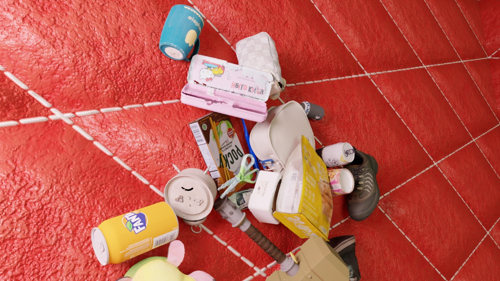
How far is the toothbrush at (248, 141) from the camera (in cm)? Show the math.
Edges: (242, 118), (257, 168)
Real span across the view ≈ 13.5 cm
Apparent span = √((257 − 242)² + (168 − 118)²) = 52 px
Focal length ≈ 360 px
Distance from the camera = focal length × real span ÷ apparent span = 360 × 13.5 ÷ 52 = 93.5 cm
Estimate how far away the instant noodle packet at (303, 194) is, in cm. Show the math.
Edges: (307, 139), (292, 231)
Real span across the view ≈ 23.4 cm
Apparent span = √((307 − 292)² + (231 − 139)²) = 93 px
Distance from the camera = focal length × real span ÷ apparent span = 360 × 23.4 ÷ 93 = 90.6 cm
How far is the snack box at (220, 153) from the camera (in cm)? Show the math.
Edges: (205, 114), (233, 177)
Real span across the view ≈ 15.9 cm
Apparent span = √((233 − 205)² + (177 − 114)²) = 69 px
Distance from the camera = focal length × real span ÷ apparent span = 360 × 15.9 ÷ 69 = 83.0 cm
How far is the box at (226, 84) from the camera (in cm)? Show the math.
Edges: (187, 76), (268, 97)
Real span across the view ≈ 19.7 cm
Apparent span = √((268 − 187)² + (97 − 76)²) = 84 px
Distance from the camera = focal length × real span ÷ apparent span = 360 × 19.7 ÷ 84 = 84.4 cm
